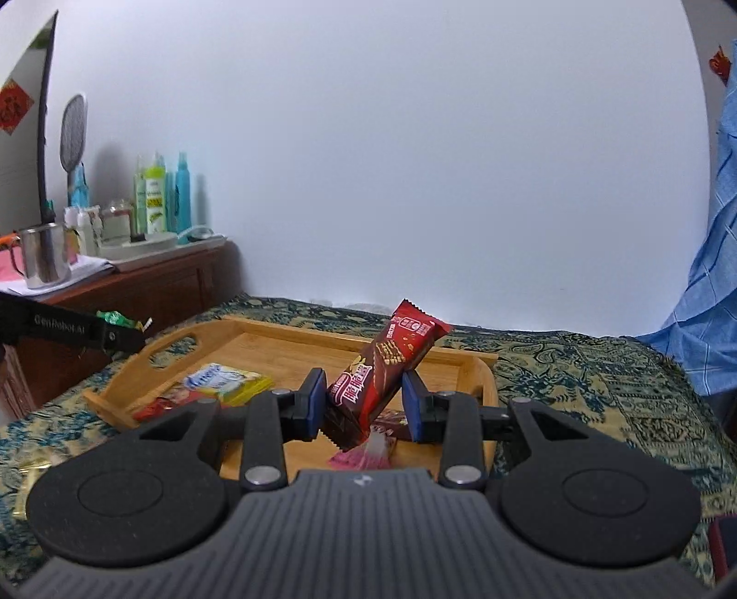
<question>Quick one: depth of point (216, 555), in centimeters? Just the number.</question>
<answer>3.5</answer>
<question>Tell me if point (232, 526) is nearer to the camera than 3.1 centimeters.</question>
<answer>nope</answer>
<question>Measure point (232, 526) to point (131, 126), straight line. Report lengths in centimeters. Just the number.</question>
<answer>108.5</answer>
